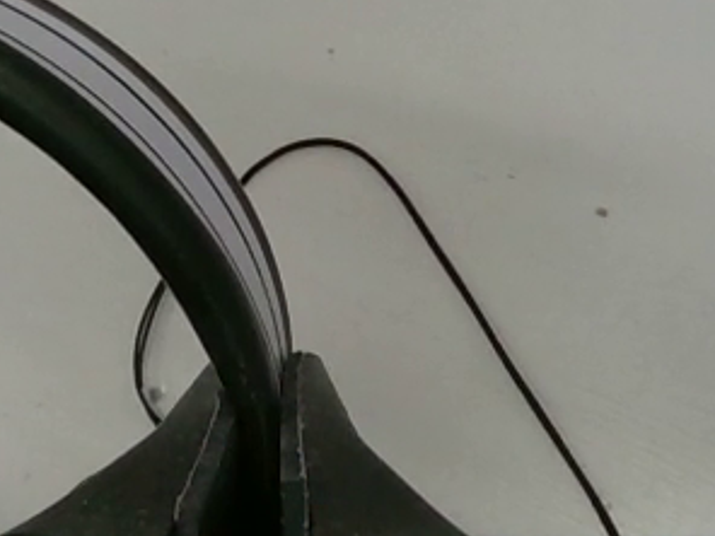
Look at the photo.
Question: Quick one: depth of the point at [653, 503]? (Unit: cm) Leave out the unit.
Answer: 46.8

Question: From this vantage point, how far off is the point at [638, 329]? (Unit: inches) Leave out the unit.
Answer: 19.7

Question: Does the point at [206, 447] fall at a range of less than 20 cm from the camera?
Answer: Yes

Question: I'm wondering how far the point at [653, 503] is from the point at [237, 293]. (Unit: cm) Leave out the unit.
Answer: 40.2

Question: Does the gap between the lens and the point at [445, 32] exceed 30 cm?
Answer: Yes

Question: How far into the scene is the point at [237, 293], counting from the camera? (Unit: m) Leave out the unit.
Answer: 0.116

